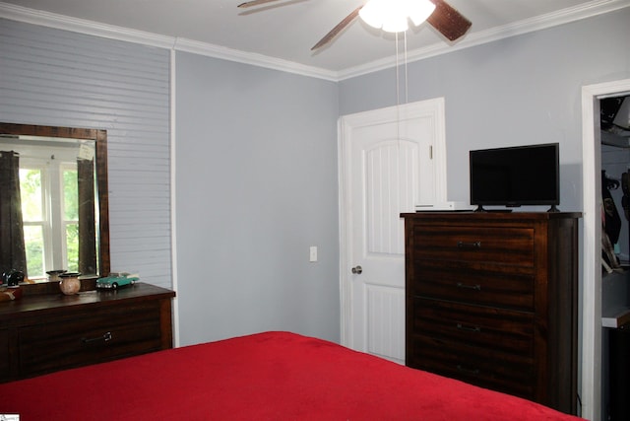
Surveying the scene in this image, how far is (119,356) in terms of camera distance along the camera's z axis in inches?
101

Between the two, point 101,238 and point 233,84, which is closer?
point 101,238

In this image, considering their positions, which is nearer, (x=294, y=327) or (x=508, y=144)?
(x=508, y=144)

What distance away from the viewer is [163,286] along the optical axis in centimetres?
316

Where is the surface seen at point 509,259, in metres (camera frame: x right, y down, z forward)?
(1.01, 0.25, 2.58)

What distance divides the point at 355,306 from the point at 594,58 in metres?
2.38

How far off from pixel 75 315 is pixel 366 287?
2189 mm

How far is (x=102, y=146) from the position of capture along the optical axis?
2928 mm

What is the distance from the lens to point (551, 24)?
2.86 meters

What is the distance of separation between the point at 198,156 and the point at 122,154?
49cm

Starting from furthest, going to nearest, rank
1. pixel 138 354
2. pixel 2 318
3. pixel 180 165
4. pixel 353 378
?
1. pixel 180 165
2. pixel 138 354
3. pixel 2 318
4. pixel 353 378

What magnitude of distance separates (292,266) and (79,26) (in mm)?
2126

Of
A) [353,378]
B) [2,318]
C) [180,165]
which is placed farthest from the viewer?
[180,165]

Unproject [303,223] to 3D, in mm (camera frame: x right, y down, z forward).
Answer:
(-88, 100, 3883)

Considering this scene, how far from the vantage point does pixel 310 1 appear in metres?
2.57

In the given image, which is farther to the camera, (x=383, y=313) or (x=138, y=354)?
(x=383, y=313)

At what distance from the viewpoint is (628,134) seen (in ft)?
11.9

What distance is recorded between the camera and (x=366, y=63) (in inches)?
149

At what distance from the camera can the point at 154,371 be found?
1808 mm

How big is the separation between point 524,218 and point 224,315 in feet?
6.68

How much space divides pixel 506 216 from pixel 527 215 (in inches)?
4.1

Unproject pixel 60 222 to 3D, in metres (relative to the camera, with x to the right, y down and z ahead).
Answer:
(-1.44, 0.07, 2.83)

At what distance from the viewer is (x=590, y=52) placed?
9.01 ft
